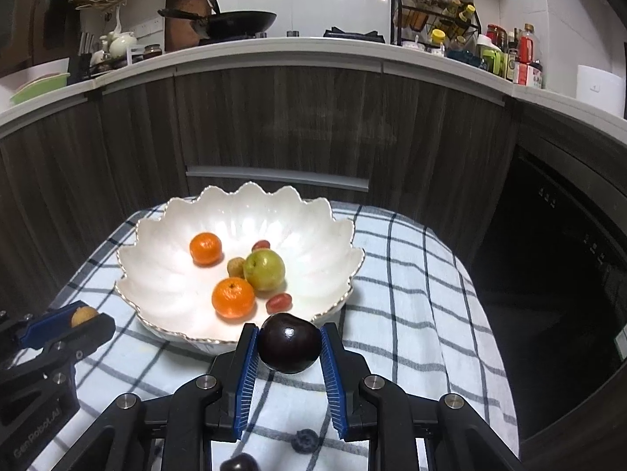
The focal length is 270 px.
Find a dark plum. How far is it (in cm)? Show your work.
Position in the image: (289, 343)
Endpoints: (277, 371), (300, 318)
Apparent span = sqrt((300 - 277)**2 + (371 - 318)**2) = 58 px
True span ~ 2.5 cm
Distance from the camera = focal length * true span / apparent span = 270 * 2.5 / 58 = 11.6 cm
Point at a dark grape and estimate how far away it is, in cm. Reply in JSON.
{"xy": [239, 469], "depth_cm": 15.2}
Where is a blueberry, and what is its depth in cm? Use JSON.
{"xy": [303, 440], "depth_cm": 18.0}
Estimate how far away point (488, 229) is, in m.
0.65
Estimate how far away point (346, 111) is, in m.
0.62
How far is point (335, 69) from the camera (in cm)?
55.2
